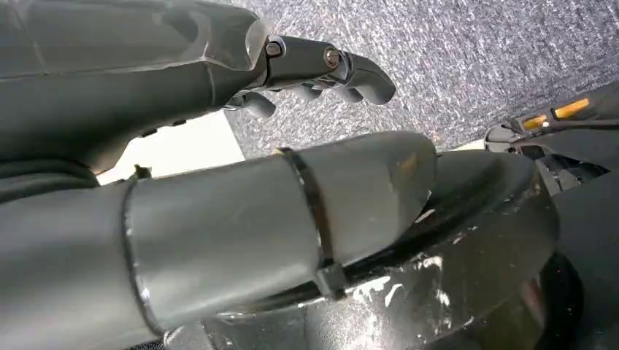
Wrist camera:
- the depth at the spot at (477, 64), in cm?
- 60.3 centimetres.
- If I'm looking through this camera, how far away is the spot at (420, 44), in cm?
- 64.8 centimetres.
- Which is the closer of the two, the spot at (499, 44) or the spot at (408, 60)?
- The spot at (499, 44).
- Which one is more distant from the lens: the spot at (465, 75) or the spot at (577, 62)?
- The spot at (465, 75).
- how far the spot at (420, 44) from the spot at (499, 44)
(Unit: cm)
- 14.7 centimetres.
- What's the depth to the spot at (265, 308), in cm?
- 6.2 centimetres.
